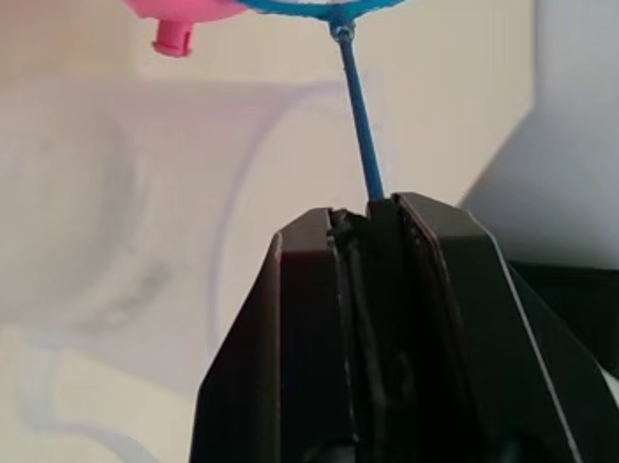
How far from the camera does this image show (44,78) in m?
0.22

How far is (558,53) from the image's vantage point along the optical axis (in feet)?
2.54

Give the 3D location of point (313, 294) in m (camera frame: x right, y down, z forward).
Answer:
(0.000, 0.006, 0.068)

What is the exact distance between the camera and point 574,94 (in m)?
0.79

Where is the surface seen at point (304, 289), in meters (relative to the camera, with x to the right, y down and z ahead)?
(-0.001, 0.006, 0.069)

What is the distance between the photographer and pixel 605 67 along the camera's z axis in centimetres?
75.5

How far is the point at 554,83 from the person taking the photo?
79.6cm

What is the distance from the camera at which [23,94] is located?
21.9cm

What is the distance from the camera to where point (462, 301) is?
0.07 m

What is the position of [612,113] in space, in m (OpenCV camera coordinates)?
(0.347, -0.135, 0.779)

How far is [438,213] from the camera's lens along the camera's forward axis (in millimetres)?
82

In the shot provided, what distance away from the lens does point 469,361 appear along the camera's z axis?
61mm
